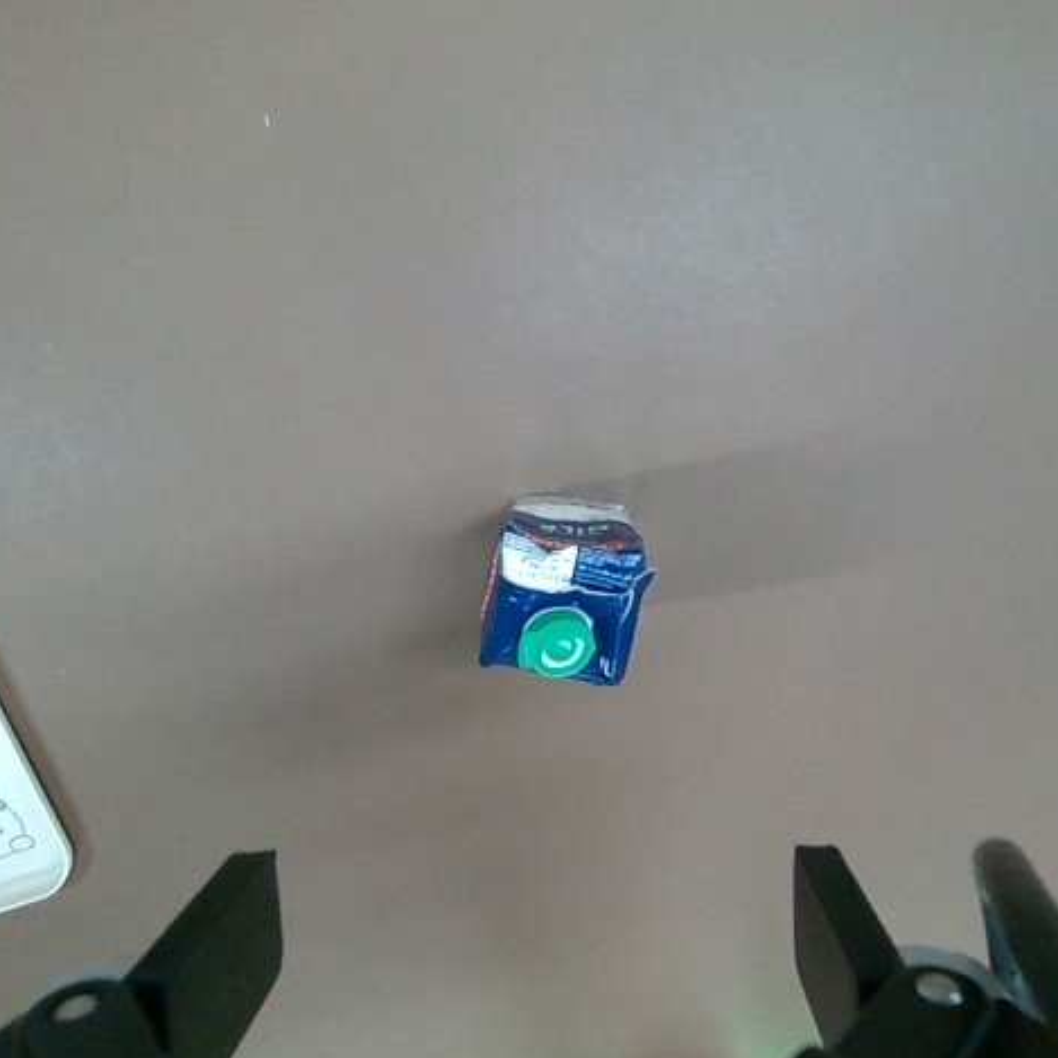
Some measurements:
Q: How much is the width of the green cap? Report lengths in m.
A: 0.034
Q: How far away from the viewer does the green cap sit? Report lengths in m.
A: 0.392
